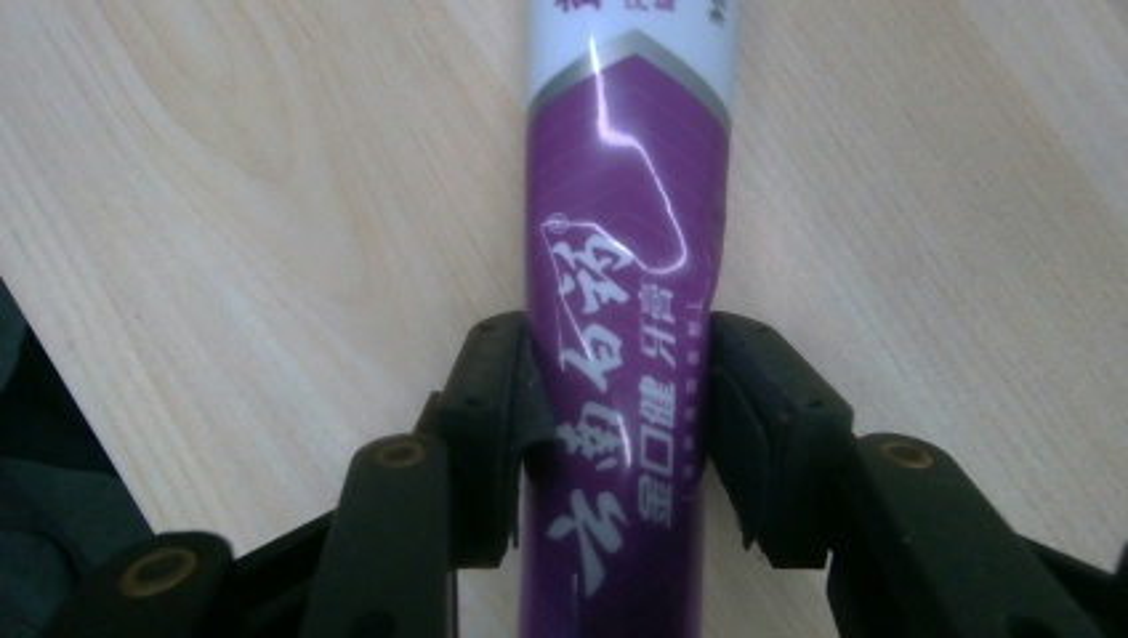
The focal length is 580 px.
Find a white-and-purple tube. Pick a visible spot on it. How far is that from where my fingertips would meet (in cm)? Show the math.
Where the fingertips would meet: at (608, 352), depth ≈ 11.2 cm
White-and-purple tube: at (631, 57), depth ≈ 8.3 cm
Forward = object depth - fingertip depth = 8.3 - 11.2 = -2.9 cm
Right of the fingertips ≈ 0.1 cm
Down from the fingertips ≈ -4.4 cm
Straight-line distance = √(forward² + right² + down²) = √((-2.9)² + 0.1² + (-4.4)²) = 5.3 cm
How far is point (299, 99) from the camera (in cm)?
12.1
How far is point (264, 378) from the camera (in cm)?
12.2
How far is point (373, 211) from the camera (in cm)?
12.0
